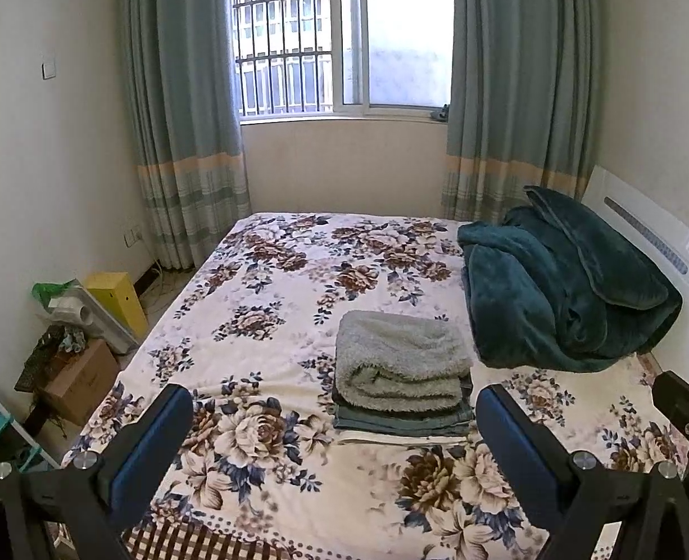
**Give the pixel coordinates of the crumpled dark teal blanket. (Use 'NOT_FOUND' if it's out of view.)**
<561, 292>

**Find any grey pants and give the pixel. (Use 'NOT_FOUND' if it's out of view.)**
NOT_FOUND

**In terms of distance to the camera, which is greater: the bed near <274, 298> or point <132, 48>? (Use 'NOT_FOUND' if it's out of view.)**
Point <132, 48>

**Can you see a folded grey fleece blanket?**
Yes

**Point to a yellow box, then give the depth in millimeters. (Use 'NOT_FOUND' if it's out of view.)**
<117, 298>, 1516mm

